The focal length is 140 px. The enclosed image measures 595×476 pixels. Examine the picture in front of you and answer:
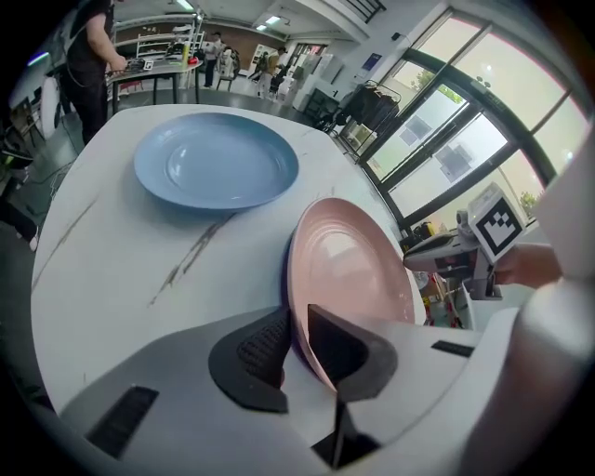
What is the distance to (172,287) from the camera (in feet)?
0.347

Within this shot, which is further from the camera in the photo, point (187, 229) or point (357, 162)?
point (357, 162)

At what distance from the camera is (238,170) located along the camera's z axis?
20.7 cm

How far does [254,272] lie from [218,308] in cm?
5.3

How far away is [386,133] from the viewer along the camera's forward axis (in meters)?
2.064

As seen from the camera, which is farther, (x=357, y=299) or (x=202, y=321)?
(x=357, y=299)

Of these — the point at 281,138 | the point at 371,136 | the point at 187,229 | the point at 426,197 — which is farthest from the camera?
the point at 371,136

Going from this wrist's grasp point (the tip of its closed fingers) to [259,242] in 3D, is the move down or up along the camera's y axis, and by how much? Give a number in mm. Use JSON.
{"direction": "up", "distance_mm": 47}

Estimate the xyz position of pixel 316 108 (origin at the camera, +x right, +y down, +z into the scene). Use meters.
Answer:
(0.422, -3.208, 2.754)

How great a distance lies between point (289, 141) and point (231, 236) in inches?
11.93

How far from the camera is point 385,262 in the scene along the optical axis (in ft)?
0.646

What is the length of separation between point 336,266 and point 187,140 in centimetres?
31.6

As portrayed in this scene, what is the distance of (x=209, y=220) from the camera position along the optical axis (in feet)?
0.500

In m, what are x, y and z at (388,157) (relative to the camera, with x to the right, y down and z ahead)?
(1.706, -1.541, 2.238)

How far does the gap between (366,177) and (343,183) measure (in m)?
2.840

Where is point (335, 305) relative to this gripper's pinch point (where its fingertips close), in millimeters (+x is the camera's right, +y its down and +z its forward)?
(31, 21, 32)

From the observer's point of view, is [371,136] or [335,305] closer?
[335,305]

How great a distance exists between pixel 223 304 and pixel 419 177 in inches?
116.33

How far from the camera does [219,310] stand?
119mm

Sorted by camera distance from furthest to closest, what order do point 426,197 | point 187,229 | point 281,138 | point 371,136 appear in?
point 371,136, point 426,197, point 281,138, point 187,229

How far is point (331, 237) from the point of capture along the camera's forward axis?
0.550 ft

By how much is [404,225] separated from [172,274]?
2.909 m

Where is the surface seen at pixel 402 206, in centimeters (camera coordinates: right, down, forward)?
(187.9, -56.1, 222.2)

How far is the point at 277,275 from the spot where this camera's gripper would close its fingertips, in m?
0.063

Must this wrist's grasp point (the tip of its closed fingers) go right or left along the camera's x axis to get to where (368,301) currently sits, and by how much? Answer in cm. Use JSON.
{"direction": "right", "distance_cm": 8.1}

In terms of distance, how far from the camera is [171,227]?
0.128 metres

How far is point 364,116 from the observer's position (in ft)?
6.142
